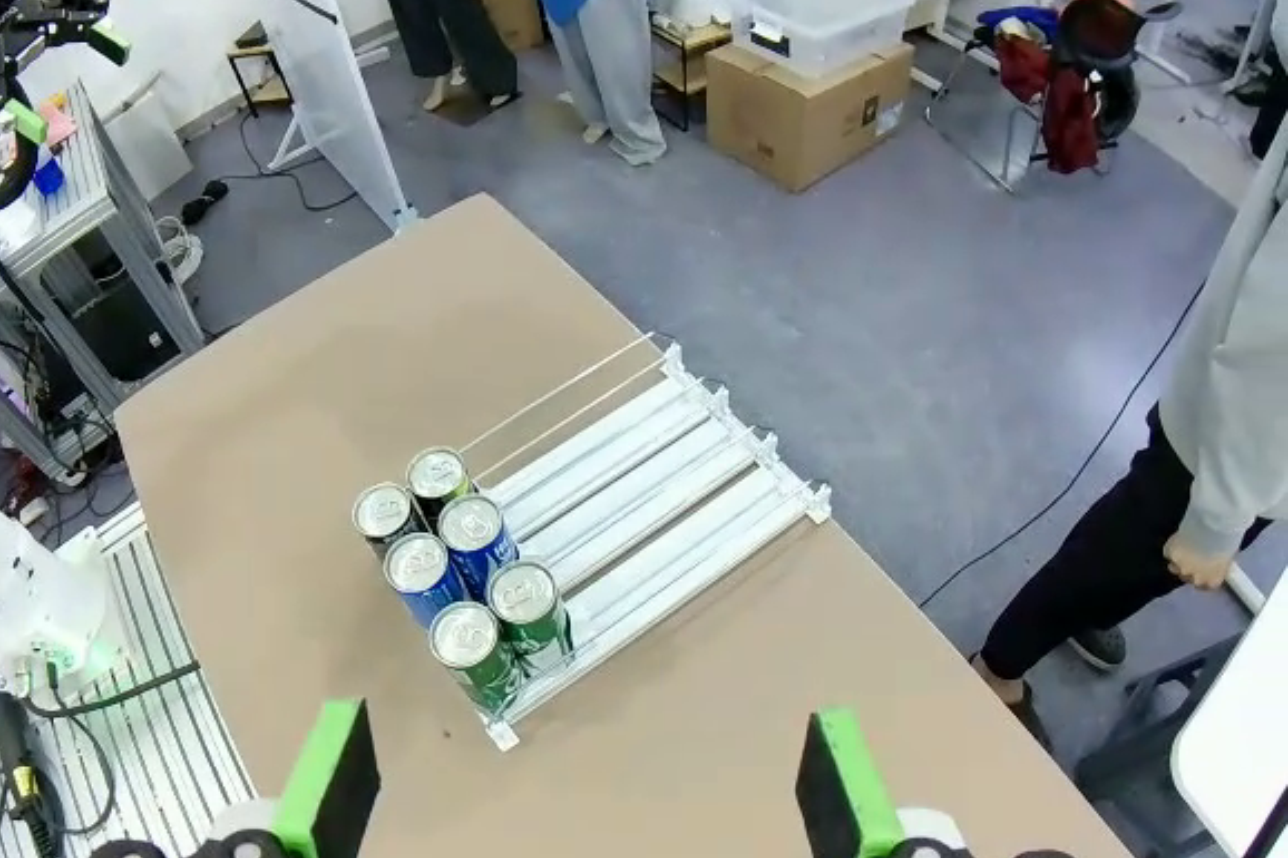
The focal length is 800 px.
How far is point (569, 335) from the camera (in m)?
0.904
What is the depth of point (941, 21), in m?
2.643
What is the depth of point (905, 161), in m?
2.334
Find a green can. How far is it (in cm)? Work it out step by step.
Location: (522, 593)
Opposite edges: (501, 627), (560, 600)
Apparent span = √((560 - 501)² + (627 - 600)²) = 65 px
Physical span ≈ 4.8 cm
Distance = focal length × physical span / apparent span = 800 × 4.8 / 65 = 59.1 cm
